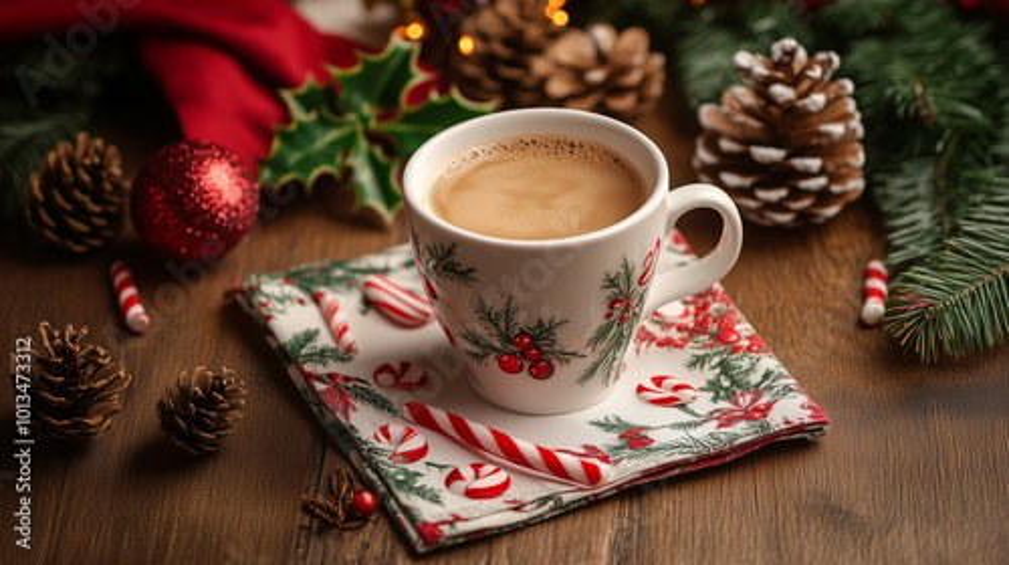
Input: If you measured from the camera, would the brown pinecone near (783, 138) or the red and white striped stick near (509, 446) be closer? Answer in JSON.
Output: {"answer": "red and white striped stick"}
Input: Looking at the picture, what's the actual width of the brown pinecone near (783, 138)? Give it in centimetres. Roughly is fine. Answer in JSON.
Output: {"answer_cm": 7}
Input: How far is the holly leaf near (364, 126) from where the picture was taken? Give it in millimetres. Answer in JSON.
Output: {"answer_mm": 644}
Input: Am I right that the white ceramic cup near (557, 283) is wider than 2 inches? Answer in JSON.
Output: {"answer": true}
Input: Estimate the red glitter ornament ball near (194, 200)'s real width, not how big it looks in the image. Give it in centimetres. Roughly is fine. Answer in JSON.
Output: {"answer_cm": 5}
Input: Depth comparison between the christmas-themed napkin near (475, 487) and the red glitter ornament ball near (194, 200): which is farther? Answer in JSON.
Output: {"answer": "red glitter ornament ball"}
